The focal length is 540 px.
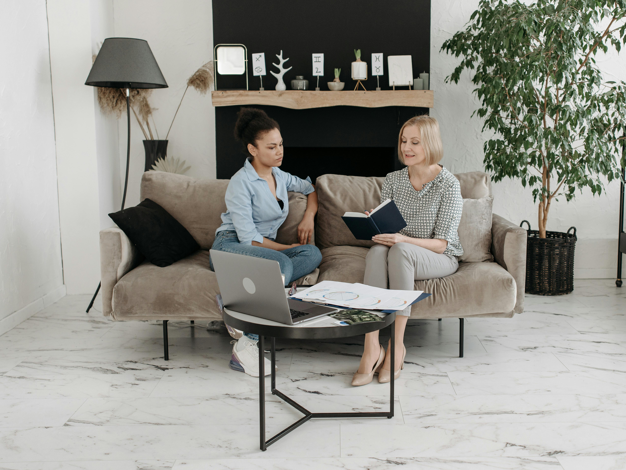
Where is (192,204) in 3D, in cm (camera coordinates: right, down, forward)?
(-63, -16, 282)

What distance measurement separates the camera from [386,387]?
2.06 meters

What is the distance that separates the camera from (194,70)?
4002 millimetres

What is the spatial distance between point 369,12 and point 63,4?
2.00m

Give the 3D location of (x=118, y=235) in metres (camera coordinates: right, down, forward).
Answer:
(-0.86, 0.00, 2.38)

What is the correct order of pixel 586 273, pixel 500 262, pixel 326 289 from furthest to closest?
1. pixel 586 273
2. pixel 500 262
3. pixel 326 289

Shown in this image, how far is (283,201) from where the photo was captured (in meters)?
2.65

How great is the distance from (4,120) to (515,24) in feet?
9.17

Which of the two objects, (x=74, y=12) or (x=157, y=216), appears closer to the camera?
(x=157, y=216)

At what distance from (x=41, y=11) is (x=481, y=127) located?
306 cm

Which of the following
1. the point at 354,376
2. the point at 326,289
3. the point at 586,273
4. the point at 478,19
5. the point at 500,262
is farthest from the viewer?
the point at 586,273

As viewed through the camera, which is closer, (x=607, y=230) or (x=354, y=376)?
(x=354, y=376)

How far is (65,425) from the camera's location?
1787 millimetres

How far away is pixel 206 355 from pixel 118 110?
2099mm

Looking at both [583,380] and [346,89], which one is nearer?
[583,380]

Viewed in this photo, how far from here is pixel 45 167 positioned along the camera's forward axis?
3299 millimetres

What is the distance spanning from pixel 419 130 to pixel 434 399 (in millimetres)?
1111

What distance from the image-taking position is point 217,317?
2.31 metres

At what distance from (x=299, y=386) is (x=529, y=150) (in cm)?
288

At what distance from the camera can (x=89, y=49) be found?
3425 mm

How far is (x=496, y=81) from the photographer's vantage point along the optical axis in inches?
125

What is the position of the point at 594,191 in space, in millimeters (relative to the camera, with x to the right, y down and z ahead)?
(1698, -262, 3210)

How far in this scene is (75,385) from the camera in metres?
2.11
